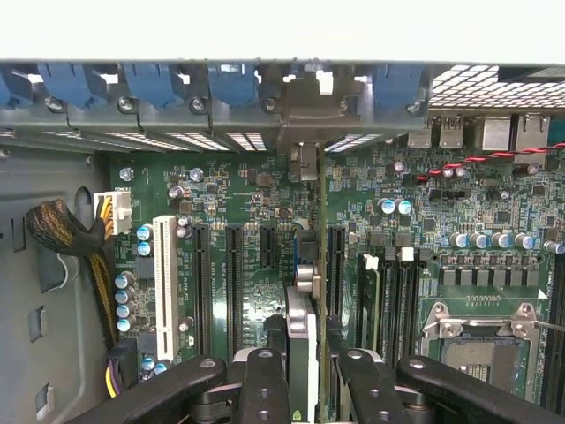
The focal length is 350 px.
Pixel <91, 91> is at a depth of 9 centimeters.
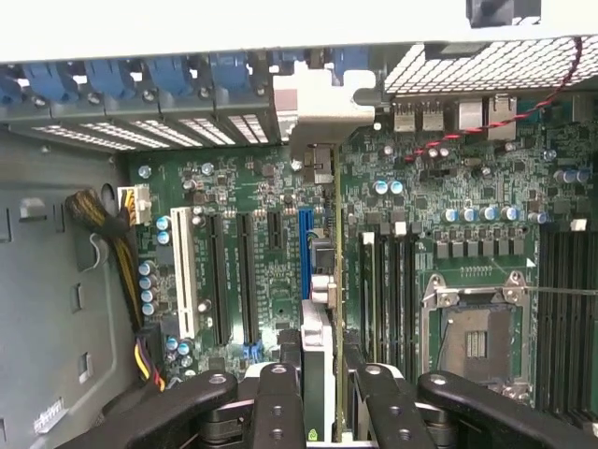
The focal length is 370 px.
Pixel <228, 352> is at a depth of 26 centimeters.
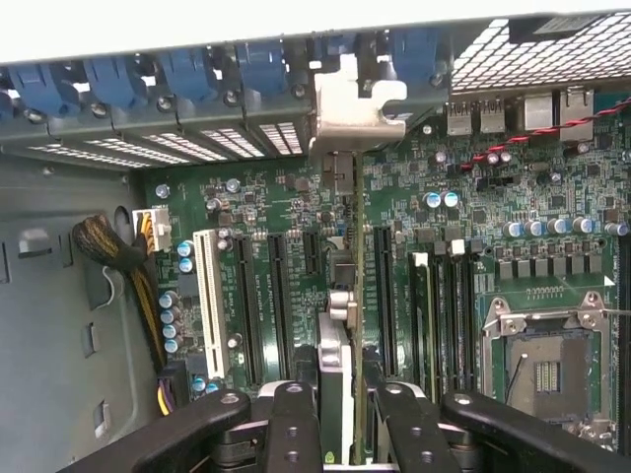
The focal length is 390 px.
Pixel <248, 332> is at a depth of 23 centimeters.
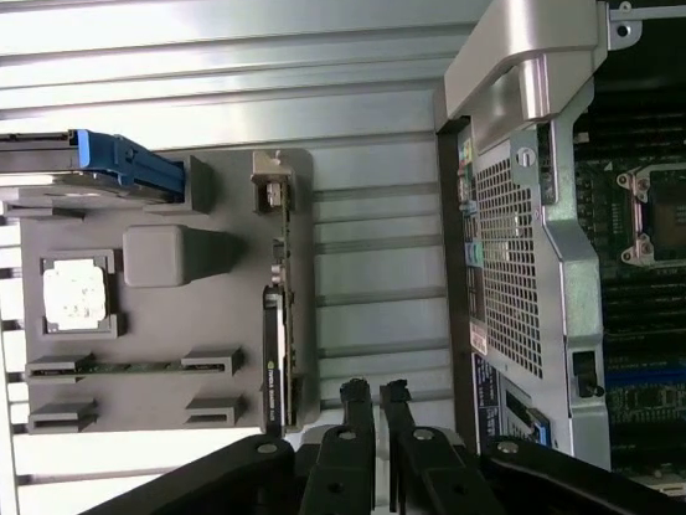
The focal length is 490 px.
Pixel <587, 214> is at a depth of 35 centimeters.
